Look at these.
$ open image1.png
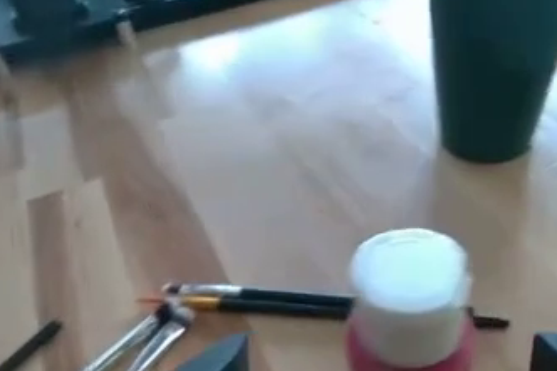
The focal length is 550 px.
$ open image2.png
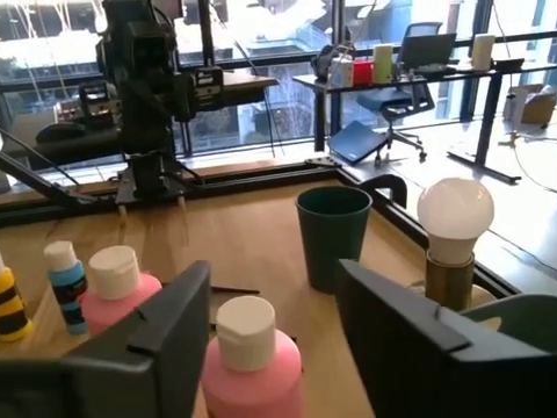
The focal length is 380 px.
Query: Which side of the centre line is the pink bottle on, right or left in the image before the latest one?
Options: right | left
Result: right
